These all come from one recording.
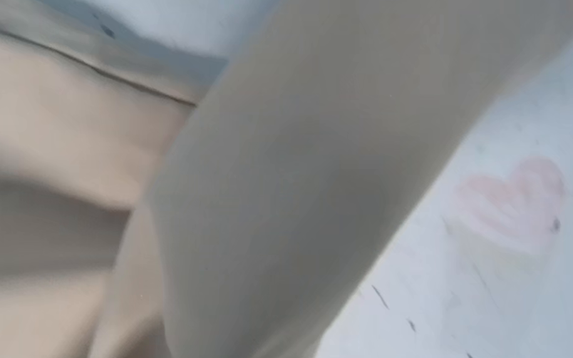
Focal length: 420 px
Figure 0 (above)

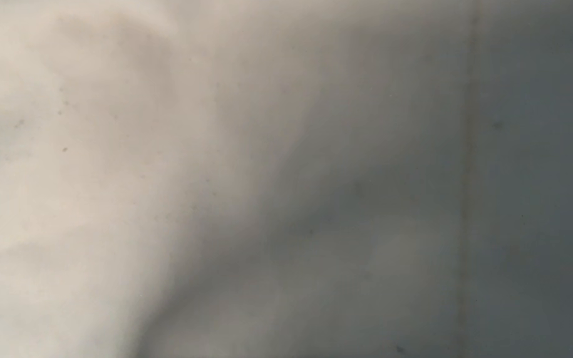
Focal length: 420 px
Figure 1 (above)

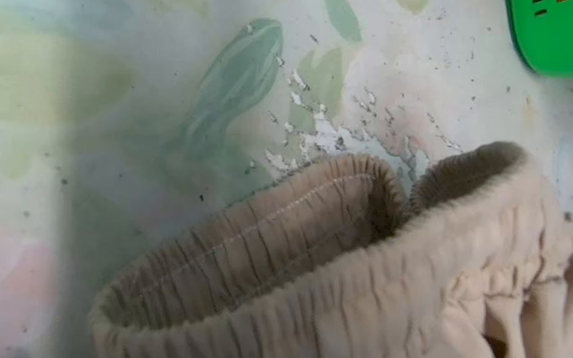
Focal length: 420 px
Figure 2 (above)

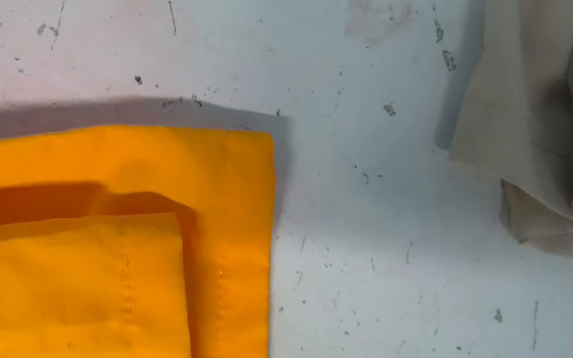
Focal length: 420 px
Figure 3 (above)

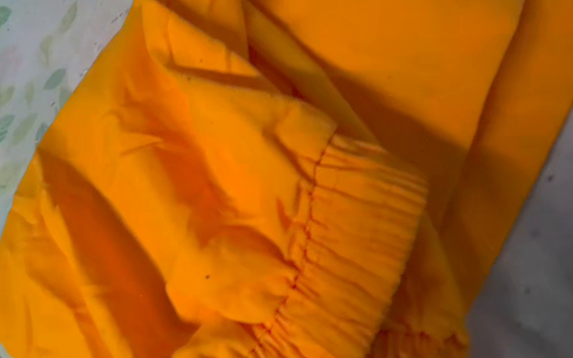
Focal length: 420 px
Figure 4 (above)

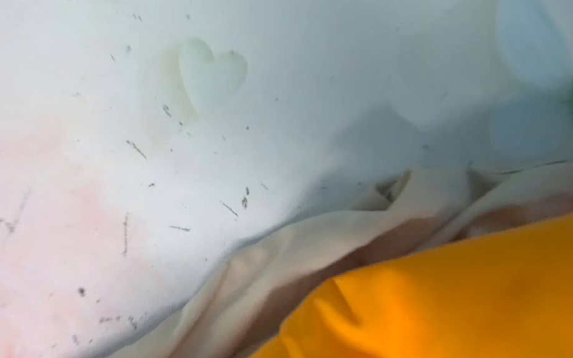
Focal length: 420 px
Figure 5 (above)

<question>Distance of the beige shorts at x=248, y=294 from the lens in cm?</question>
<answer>18.2 cm</answer>
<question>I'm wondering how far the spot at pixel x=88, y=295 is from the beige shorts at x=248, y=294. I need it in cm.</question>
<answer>7.2 cm</answer>
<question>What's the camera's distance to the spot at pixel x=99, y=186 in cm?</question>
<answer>18.1 cm</answer>
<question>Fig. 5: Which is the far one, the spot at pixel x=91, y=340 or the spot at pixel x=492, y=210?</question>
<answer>the spot at pixel x=492, y=210</answer>
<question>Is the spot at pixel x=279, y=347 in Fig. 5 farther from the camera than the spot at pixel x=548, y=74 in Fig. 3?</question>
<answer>no</answer>
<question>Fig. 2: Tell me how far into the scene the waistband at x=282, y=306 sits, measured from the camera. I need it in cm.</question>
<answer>8.8 cm</answer>
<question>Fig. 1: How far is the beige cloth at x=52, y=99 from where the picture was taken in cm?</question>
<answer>9.9 cm</answer>
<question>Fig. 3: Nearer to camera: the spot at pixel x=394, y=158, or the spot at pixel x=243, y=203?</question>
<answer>the spot at pixel x=243, y=203</answer>
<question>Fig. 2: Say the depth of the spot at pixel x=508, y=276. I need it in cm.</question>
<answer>14.1 cm</answer>
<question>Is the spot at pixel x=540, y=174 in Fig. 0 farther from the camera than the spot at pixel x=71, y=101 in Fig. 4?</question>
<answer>no</answer>
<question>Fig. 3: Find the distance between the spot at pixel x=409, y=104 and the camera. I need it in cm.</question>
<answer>19.2 cm</answer>
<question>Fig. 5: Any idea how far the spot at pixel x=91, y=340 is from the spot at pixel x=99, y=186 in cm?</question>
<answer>6.4 cm</answer>
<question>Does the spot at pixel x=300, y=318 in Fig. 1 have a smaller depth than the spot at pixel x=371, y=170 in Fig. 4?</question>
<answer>yes</answer>
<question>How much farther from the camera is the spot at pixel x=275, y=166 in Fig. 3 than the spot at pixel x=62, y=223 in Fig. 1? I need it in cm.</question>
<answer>7.7 cm</answer>
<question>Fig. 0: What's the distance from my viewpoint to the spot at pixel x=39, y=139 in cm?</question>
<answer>16.4 cm</answer>
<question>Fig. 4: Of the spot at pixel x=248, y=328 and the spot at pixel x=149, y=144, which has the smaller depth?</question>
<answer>the spot at pixel x=248, y=328</answer>
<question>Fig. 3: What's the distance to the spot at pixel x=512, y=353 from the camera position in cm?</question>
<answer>19.6 cm</answer>
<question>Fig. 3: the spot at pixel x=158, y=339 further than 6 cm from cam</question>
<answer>yes</answer>
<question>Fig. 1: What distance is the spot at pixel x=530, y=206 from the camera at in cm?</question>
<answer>8.9 cm</answer>
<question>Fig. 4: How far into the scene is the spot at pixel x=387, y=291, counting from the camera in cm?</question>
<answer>15.6 cm</answer>
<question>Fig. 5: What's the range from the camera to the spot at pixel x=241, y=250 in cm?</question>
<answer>19.5 cm</answer>
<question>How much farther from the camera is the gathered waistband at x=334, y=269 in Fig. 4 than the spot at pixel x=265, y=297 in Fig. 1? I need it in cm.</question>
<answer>5.5 cm</answer>
